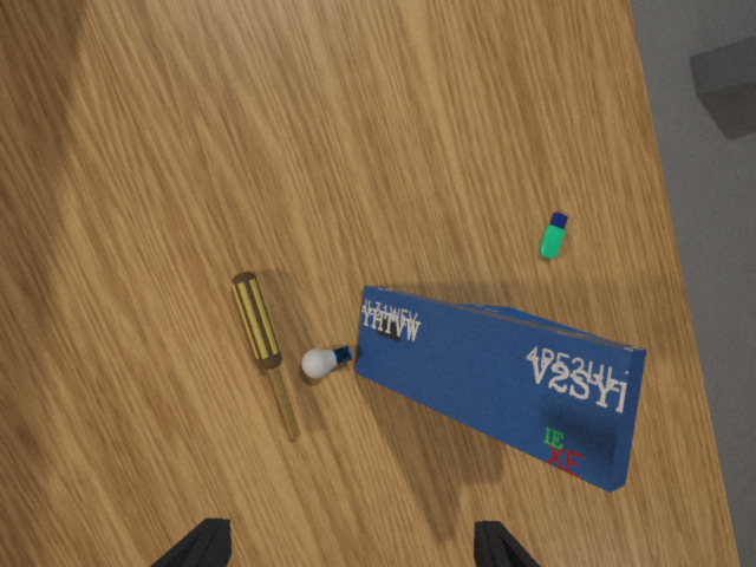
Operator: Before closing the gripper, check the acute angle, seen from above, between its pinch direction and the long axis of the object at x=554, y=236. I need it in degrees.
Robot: 71°
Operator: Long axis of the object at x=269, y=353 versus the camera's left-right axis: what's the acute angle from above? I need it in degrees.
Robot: 74°
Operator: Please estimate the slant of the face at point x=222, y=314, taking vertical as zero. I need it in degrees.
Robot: 90°
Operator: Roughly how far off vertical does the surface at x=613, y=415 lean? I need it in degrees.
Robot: 23°
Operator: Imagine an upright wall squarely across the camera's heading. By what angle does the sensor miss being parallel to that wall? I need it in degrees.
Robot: 72°
